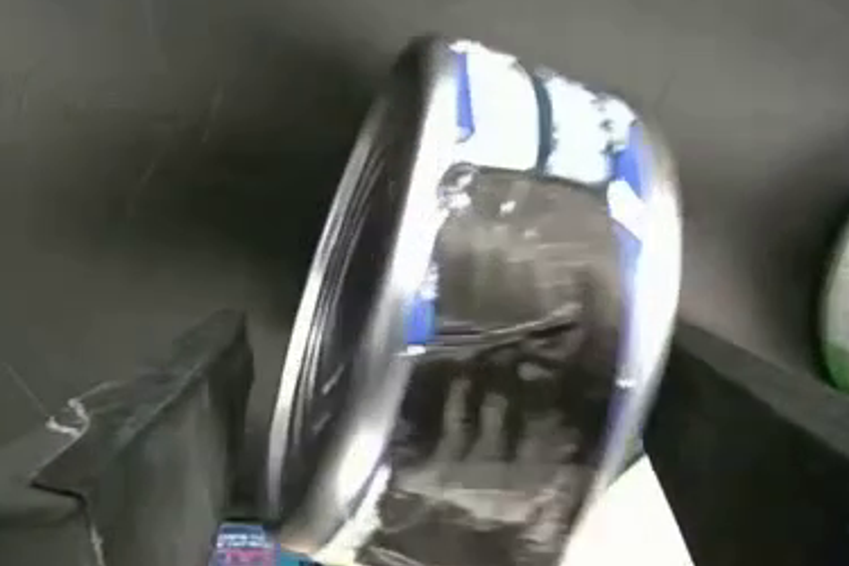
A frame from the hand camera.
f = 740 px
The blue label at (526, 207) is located 3.1 centimeters from the end effector's fingertips.
